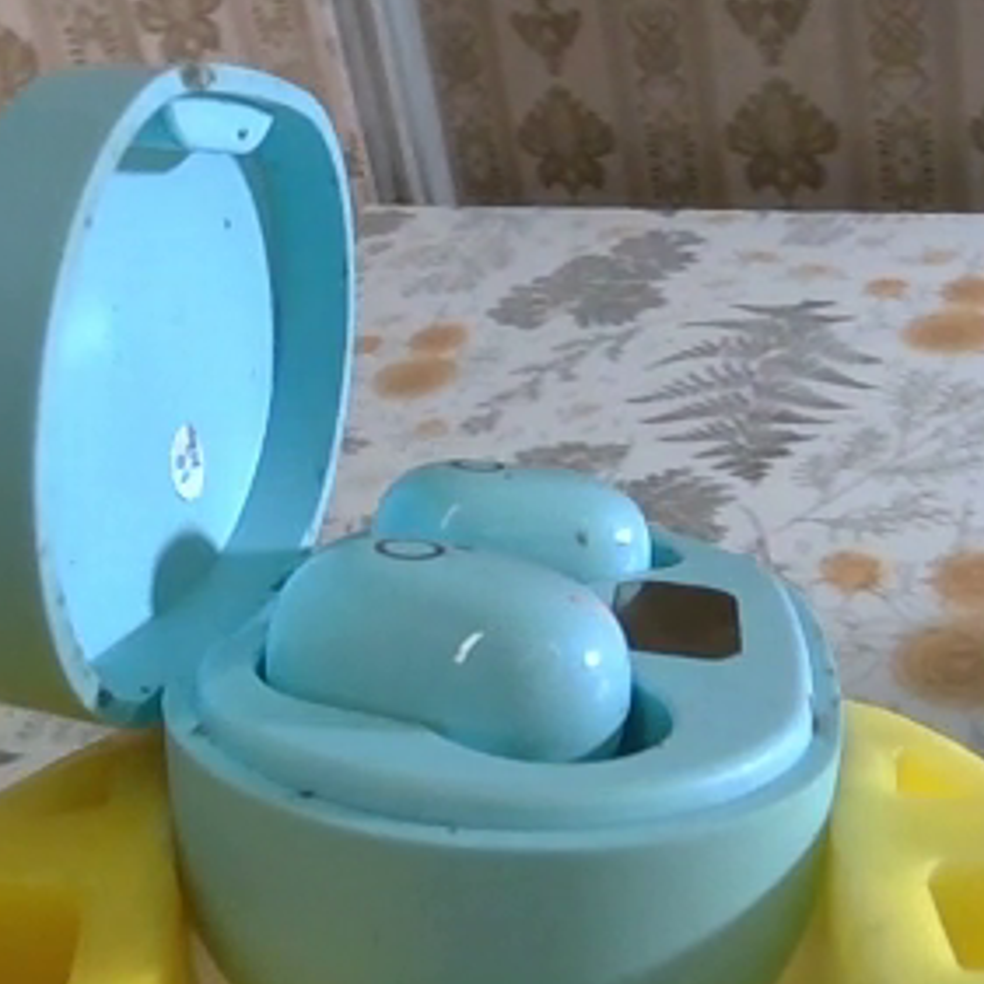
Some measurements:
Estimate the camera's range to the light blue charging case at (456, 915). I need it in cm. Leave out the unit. 6.3
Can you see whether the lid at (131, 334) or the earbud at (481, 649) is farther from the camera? lid
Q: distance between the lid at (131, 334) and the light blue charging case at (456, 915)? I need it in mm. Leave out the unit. 46
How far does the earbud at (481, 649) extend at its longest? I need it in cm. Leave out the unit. 2.0
